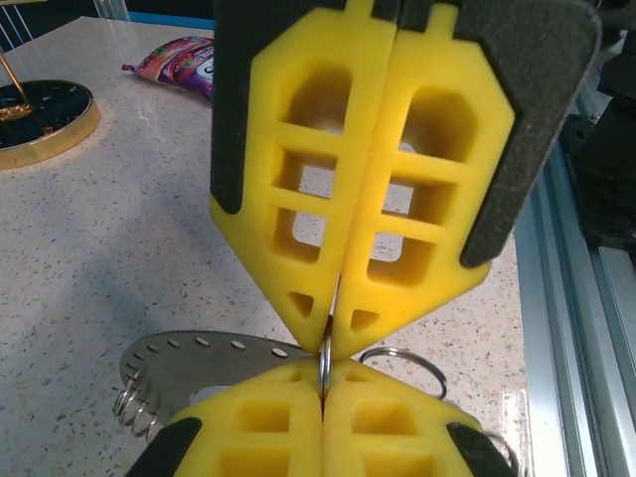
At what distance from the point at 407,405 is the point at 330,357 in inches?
0.71

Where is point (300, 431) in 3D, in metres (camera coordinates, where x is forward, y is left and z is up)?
(0.061, 0.003, -0.031)

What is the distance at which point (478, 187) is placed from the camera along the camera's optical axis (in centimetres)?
6.1

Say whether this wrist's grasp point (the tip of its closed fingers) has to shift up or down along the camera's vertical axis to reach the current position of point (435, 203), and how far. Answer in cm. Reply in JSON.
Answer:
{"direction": "up", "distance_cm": 4.1}

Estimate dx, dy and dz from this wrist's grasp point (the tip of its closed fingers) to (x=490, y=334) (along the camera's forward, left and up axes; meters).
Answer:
(0.157, -0.111, -0.029)

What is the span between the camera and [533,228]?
327 millimetres

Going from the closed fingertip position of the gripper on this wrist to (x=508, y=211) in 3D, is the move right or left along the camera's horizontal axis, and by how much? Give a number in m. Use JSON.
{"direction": "right", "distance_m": 0.030}

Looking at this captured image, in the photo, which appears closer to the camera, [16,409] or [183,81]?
[16,409]

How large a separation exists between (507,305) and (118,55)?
605 mm

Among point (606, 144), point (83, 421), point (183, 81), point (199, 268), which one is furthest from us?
point (183, 81)

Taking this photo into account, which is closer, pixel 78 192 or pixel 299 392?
pixel 299 392

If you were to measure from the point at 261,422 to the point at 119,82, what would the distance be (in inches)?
21.51

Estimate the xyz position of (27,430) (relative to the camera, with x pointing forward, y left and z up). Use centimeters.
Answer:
(21.1, 16.0, -10.6)

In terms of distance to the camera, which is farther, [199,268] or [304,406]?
[199,268]

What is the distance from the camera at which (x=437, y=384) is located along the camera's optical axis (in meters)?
0.228

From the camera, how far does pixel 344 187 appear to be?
6.4 centimetres

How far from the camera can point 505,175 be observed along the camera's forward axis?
0.197ft

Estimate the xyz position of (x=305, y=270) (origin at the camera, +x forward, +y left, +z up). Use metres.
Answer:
(0.073, 0.002, -0.006)

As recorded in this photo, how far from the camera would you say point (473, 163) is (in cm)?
6.0

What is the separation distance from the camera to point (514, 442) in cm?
20.6

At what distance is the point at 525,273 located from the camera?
11.49 inches

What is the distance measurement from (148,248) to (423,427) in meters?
0.284

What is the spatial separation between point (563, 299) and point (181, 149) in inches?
14.37

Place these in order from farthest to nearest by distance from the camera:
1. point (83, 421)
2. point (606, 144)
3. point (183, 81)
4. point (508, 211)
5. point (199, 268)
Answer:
point (183, 81)
point (606, 144)
point (199, 268)
point (83, 421)
point (508, 211)

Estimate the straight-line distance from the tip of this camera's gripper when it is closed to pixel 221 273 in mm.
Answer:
206

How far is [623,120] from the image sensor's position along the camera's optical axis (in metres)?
0.316

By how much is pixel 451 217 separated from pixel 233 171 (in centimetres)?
3.8
